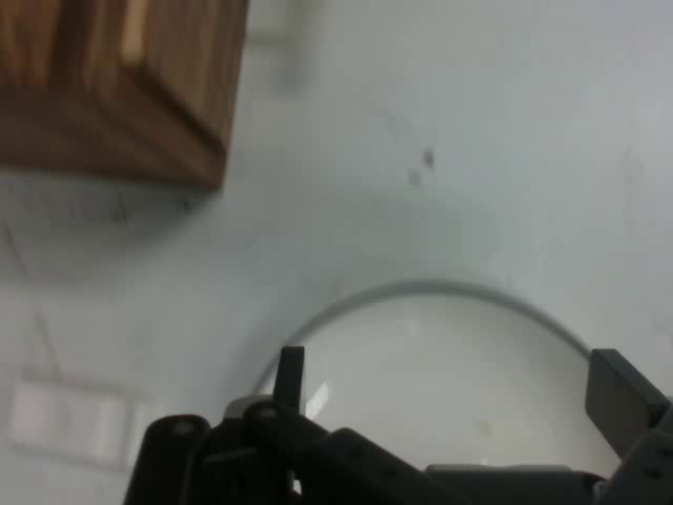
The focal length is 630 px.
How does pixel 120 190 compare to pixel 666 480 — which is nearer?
pixel 666 480

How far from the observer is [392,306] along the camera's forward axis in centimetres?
31.7

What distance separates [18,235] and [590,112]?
0.31 metres

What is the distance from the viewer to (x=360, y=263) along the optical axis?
32.4 cm

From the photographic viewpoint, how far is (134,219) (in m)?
0.34

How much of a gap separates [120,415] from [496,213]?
0.22m

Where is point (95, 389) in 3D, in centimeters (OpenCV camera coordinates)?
(-12.4, 7.1, 32.9)

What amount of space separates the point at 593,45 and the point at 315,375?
0.717ft

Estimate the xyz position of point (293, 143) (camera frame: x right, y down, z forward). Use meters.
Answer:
(-0.023, -0.058, 0.338)

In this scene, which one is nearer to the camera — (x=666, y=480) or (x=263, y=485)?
(x=666, y=480)

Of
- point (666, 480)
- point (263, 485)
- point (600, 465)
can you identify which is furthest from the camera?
point (600, 465)

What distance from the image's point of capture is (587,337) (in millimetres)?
307

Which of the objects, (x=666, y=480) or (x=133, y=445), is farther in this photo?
(x=133, y=445)

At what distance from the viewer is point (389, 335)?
315mm

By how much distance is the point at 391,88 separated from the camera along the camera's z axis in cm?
33.6

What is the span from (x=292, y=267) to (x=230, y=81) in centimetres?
10.1

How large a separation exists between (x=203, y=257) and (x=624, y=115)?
0.23 m

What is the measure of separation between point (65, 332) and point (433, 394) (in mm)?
193

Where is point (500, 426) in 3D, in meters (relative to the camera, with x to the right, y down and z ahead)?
(0.078, 0.084, 0.306)

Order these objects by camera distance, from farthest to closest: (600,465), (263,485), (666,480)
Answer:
(600,465) → (263,485) → (666,480)

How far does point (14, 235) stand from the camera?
34.7cm

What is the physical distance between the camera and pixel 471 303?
1.020 ft

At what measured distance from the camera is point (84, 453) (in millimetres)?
325
